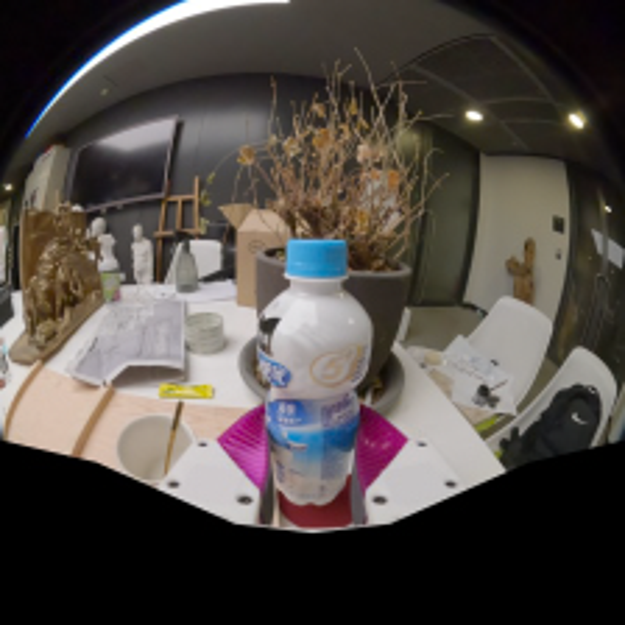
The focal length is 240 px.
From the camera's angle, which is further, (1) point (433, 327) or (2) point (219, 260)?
(1) point (433, 327)

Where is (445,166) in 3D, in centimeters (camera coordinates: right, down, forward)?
(181.8, -201.5, 255.8)

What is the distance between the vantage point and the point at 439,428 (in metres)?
0.299

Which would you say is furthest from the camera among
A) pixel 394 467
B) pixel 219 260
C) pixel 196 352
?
pixel 219 260

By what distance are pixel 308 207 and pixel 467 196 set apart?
376.1cm

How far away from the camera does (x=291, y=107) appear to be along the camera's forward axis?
1802 mm

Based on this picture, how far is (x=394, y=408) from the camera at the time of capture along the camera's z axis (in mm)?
345

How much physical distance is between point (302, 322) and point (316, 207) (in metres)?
0.247

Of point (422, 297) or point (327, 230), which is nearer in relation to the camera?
point (327, 230)

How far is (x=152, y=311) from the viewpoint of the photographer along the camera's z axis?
1.813 ft

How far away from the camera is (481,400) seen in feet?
2.257

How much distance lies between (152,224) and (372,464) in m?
2.639

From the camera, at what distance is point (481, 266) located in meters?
3.119

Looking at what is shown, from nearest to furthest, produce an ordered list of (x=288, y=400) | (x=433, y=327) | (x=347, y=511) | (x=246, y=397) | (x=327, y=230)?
(x=288, y=400)
(x=347, y=511)
(x=327, y=230)
(x=246, y=397)
(x=433, y=327)

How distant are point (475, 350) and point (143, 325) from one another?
131.1cm

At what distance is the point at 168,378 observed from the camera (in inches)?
13.68

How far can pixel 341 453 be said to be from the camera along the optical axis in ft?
0.385

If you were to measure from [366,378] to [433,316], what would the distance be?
3.026m

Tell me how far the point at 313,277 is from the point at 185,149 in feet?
8.513

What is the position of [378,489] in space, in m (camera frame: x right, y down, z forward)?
(0.023, 0.063, 0.067)

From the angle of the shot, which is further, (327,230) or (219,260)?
(219,260)

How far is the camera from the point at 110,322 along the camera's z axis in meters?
0.465

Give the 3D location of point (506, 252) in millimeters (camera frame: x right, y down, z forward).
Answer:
(2768, -844, 2592)
